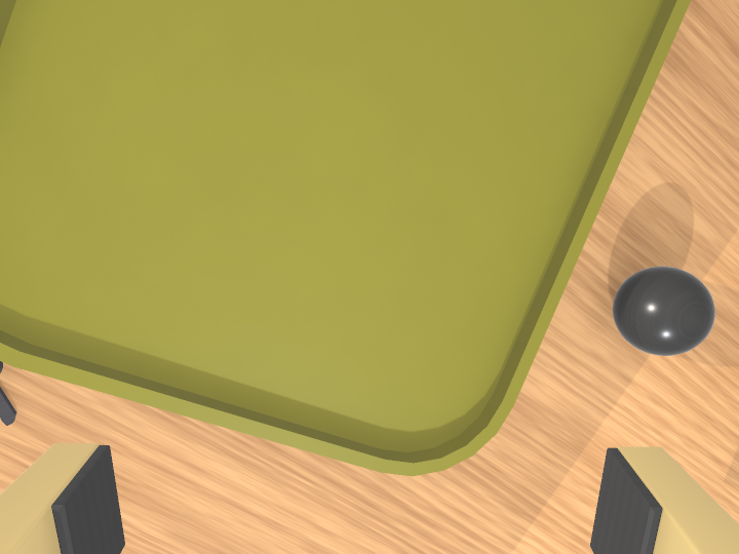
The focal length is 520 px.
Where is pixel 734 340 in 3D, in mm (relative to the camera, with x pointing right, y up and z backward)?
(202, -35, -289)

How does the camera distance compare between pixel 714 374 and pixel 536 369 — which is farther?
pixel 714 374

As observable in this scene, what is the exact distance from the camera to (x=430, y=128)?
233 millimetres

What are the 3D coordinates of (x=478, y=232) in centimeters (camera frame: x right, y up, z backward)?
(5.1, 2.1, -24.5)

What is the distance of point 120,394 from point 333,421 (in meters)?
0.092

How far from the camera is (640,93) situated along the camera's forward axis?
0.240m

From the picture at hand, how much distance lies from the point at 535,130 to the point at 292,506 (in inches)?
8.33

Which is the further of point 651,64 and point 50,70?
point 651,64

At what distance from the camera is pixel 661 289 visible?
234mm

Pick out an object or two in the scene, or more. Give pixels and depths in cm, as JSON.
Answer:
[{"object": "ball", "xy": [663, 311], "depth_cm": 23.2}, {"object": "tray", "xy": [310, 204], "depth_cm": 22.7}]

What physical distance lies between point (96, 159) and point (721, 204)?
30.0cm

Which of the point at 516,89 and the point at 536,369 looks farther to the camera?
the point at 536,369

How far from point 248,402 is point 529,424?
14.3cm

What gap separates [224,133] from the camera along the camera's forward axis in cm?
21.5

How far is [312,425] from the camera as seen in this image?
0.243 m

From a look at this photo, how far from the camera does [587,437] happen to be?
279mm

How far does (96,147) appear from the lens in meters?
0.207

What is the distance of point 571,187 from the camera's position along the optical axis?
25.1 cm
